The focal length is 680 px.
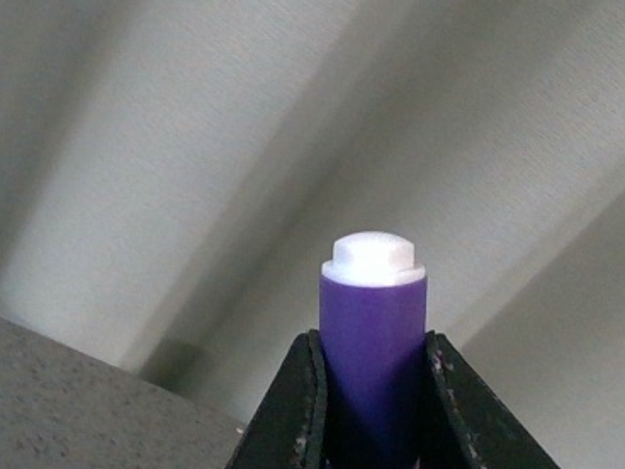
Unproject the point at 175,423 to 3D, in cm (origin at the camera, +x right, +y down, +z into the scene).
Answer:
(-7.2, 10.0, 35.8)

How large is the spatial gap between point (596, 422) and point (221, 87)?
28.6 centimetres

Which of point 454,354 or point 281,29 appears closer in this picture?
point 454,354

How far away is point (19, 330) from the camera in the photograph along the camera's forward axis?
0.343 m

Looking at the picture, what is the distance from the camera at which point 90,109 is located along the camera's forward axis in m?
0.300

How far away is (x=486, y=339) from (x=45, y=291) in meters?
0.250

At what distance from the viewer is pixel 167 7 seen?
268 millimetres

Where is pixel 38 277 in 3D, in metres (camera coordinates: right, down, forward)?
(-0.140, 0.022, 0.343)

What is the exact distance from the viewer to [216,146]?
0.943ft

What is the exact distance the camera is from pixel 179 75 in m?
0.276

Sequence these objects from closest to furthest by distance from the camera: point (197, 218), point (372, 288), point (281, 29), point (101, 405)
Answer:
1. point (372, 288)
2. point (281, 29)
3. point (197, 218)
4. point (101, 405)

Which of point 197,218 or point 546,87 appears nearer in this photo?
point 546,87

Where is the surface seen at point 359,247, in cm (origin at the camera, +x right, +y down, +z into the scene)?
(0.6, 0.2, 9.0)

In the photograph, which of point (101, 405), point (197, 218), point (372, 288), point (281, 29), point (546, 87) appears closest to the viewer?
point (372, 288)

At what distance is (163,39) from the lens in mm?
273

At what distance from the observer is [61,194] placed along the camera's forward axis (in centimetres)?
32.0

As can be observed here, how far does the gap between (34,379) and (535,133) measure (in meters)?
0.258

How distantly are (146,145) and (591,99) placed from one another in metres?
0.187

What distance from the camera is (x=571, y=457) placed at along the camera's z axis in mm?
404

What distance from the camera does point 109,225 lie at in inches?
12.46

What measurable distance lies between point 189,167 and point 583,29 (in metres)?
0.173

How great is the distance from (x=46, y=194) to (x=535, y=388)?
11.58 inches
